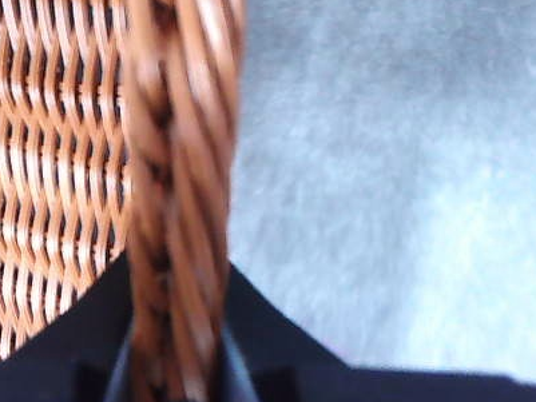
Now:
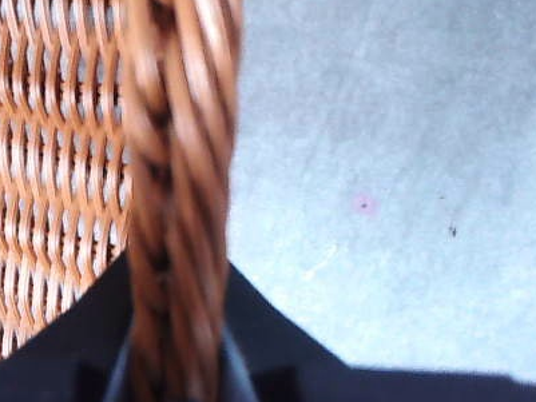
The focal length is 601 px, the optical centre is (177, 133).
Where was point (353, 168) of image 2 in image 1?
[309, 302]
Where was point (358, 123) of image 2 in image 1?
[310, 237]
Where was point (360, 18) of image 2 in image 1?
[295, 75]
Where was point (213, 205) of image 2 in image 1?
moved
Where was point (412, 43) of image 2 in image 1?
[384, 115]
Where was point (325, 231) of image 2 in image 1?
hidden
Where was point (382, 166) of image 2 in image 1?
[354, 300]
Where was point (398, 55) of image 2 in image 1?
[364, 134]
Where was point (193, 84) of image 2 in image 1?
moved
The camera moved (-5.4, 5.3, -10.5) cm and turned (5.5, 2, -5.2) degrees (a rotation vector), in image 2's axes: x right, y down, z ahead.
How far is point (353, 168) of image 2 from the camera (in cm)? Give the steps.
In image 1: (309, 302)
Lens distortion: small
With the camera's turn undone = (309, 302) rotated by (-5.5, -2, 5.2) degrees = (272, 376)
Parallax in y = 376 − 168 = 208 px
Pixels from centre = 376 − 133 = 243 px
Depth = (focal length × move down − pixels from centre × move ahead) / parallax = (601 × 5.3 − 243 × (-10.5)) / 208 = (3185.3 − (-2551.5)) / 208 = 5736.8 / 208 = 27.6 cm
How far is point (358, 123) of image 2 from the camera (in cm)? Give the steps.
In image 1: (310, 237)
Lens distortion: small
With the camera's turn undone = (310, 237) rotated by (-5.5, -2, 5.2) degrees = (278, 308)
Parallax in y = 308 − 123 = 185 px
Pixels from centre = 308 − 133 = 175 px
Depth = (focal length × move down − pixels from centre × move ahead) / parallax = (601 × 5.3 − 175 × (-10.5)) / 185 = (3185.3 − (-1837.5)) / 185 = 5022.8 / 185 = 27.2 cm
